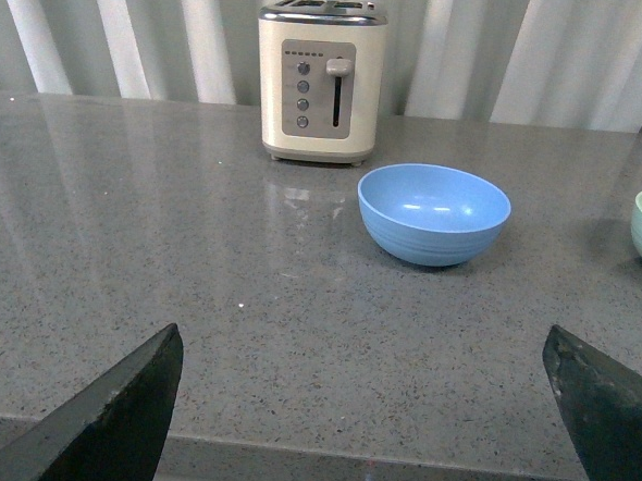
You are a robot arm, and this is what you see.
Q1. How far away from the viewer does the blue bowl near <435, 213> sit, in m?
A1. About 0.450 metres

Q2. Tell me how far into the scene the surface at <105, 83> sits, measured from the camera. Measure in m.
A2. About 0.840 metres

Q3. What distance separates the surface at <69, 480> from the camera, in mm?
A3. About 61 millimetres

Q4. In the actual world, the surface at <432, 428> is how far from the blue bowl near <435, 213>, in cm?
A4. About 24.9 centimetres

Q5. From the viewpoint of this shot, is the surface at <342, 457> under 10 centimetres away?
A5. No

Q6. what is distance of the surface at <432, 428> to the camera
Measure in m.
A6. About 0.249 metres

